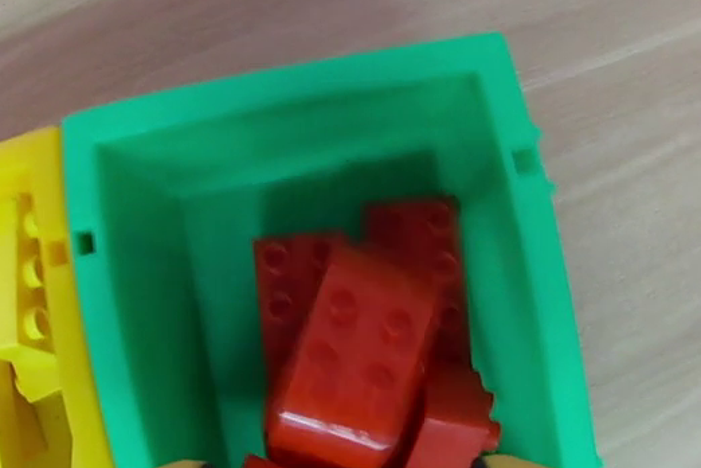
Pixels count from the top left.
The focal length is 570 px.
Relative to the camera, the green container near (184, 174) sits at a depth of 0.180m.
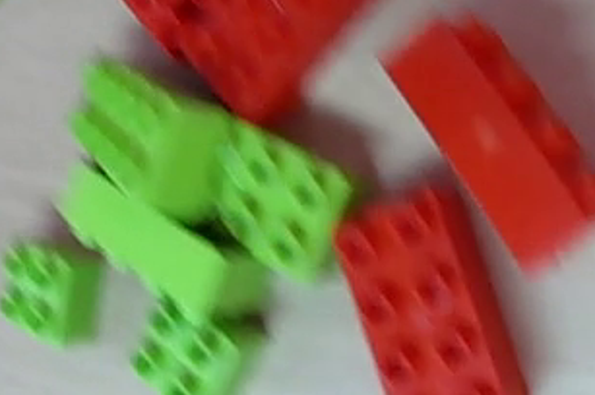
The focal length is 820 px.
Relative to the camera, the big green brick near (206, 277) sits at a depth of 0.220m.
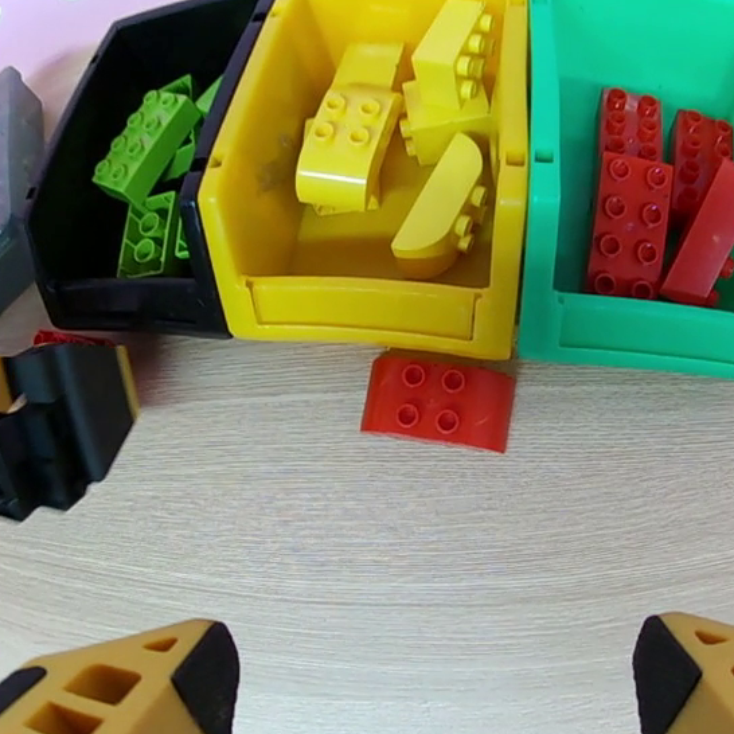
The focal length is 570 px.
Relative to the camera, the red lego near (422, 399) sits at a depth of 0.229m.
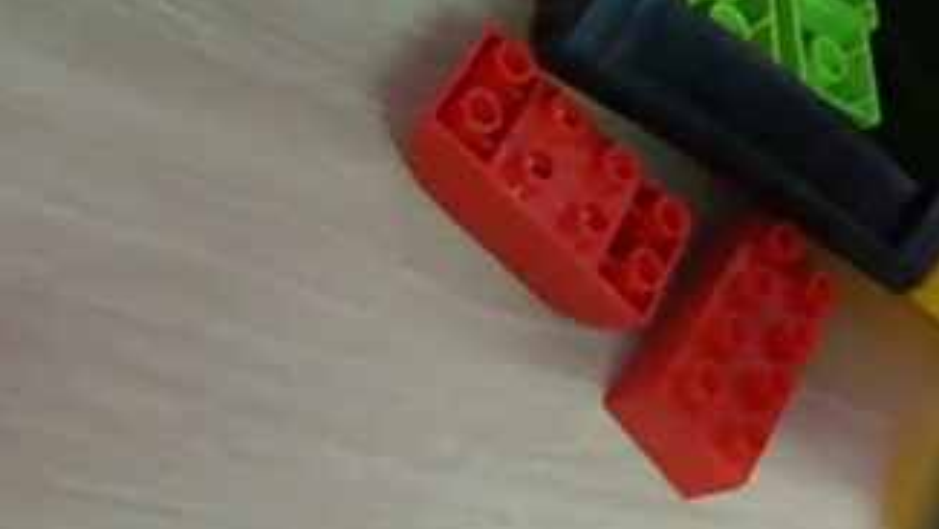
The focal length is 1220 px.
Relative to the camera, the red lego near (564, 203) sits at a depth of 0.247m.
